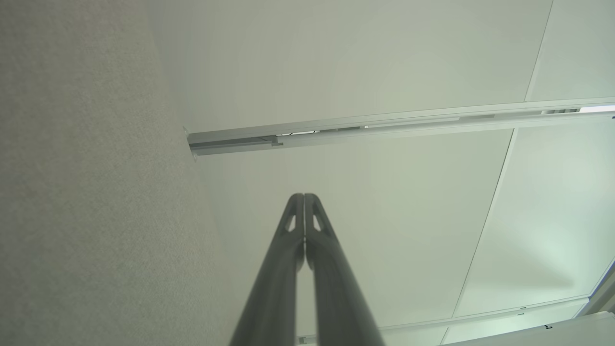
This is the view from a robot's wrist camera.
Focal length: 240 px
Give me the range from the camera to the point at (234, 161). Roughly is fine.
70 cm.
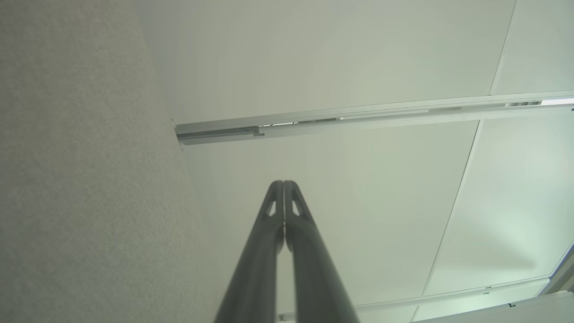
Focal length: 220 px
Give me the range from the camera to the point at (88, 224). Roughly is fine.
17 cm.
